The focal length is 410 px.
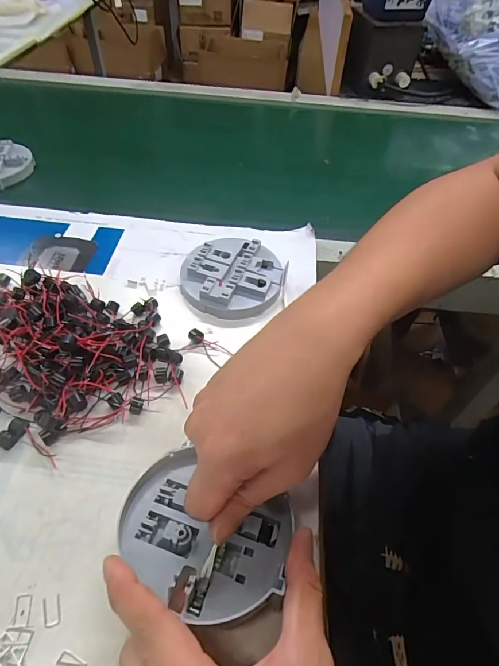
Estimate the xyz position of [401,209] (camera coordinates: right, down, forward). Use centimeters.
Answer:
(11.3, -9.3, 30.6)

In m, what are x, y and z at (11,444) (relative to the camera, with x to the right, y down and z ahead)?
(-0.175, 0.082, 0.301)

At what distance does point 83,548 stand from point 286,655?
142 mm

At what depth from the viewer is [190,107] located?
768 millimetres

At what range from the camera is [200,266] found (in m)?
0.41

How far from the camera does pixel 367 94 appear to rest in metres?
0.76

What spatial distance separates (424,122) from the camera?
30.13 inches

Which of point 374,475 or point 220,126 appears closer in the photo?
point 374,475

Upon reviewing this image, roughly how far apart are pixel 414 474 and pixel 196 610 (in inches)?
10.30

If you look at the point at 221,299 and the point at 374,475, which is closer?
the point at 221,299

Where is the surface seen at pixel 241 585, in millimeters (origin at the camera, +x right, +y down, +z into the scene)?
(-5, 142, 235)

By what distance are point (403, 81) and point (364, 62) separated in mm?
81

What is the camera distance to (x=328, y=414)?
0.717 feet

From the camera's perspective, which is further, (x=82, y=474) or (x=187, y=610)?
(x=82, y=474)

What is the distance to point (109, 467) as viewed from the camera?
301 mm

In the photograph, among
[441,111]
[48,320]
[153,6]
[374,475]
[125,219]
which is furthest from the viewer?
[153,6]

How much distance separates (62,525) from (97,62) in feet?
5.21

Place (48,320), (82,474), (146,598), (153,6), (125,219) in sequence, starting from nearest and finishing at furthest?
(146,598) < (82,474) < (48,320) < (125,219) < (153,6)

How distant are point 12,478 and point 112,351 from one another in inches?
4.49

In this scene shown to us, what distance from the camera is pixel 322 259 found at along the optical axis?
465mm

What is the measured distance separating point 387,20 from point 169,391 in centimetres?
77.6

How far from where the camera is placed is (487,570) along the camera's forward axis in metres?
0.34

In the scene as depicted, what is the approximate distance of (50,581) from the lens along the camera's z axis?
0.25 metres
